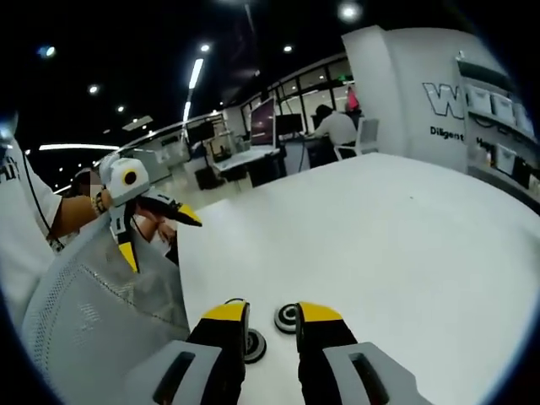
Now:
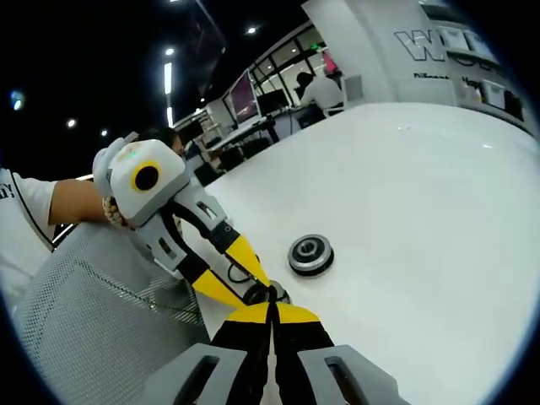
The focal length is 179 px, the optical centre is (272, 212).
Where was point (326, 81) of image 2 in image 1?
[345, 118]
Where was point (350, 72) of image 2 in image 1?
[369, 114]
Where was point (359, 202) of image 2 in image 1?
[345, 274]
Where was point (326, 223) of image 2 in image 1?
[312, 288]
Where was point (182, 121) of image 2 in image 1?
[197, 118]
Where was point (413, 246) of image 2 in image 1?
[378, 326]
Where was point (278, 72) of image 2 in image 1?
[301, 95]
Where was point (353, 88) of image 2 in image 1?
[369, 130]
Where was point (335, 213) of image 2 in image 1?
[322, 281]
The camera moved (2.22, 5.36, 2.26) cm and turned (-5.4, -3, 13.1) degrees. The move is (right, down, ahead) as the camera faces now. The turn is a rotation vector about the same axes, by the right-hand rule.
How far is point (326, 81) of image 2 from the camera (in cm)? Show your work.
Match in image 1: (345, 118)
Lens distortion: too large to triangulate
Depth ≈ 148.2 cm
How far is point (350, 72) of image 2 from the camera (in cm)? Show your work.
Match in image 1: (369, 114)
Lens distortion: too large to triangulate
Depth ≈ 136.7 cm
